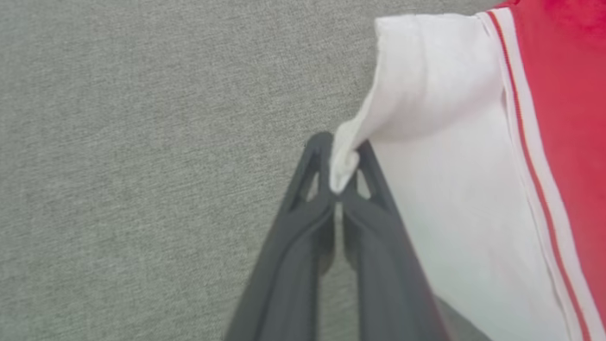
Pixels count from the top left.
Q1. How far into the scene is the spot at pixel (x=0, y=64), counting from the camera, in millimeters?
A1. Depth: 252 mm.

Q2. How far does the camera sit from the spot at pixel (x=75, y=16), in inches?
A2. Somewhere near 10.3 in.

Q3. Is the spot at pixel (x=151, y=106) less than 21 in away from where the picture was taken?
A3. Yes.

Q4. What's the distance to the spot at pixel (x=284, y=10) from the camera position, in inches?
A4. Its depth is about 9.5 in.

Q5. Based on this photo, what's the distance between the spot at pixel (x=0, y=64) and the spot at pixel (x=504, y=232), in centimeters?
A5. They're about 28.1 cm apart.

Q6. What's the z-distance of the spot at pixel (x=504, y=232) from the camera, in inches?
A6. 6.7 in.

